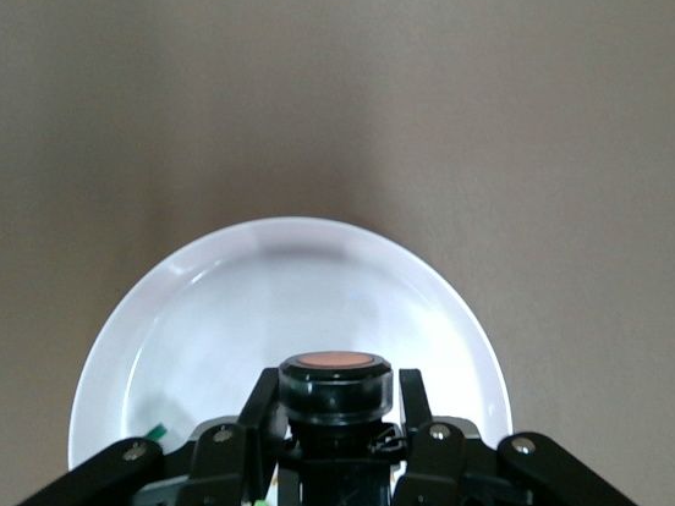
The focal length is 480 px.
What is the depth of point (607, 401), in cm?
21.3
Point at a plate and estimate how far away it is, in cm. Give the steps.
Position in the image: (264, 291)
Edge pixels: (93, 347), (479, 326)
Span in pixels = √((479 - 93)² + (347 - 326)²) = 387 px
True span ≈ 16.3 cm
Depth = focal length · true span / span in pixels = 480 · 16.3 / 387 = 20.2 cm
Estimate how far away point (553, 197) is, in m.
0.222
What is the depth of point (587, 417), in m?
0.213
